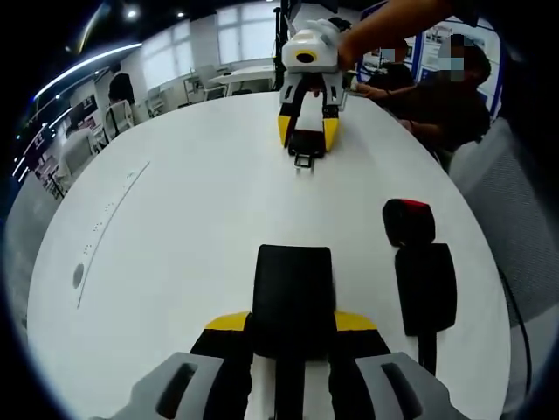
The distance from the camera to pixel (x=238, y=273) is 0.145 m.
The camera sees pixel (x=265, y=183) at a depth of 0.211 m.
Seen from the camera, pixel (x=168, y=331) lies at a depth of 0.110 m.
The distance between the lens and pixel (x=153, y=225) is 0.178 m.
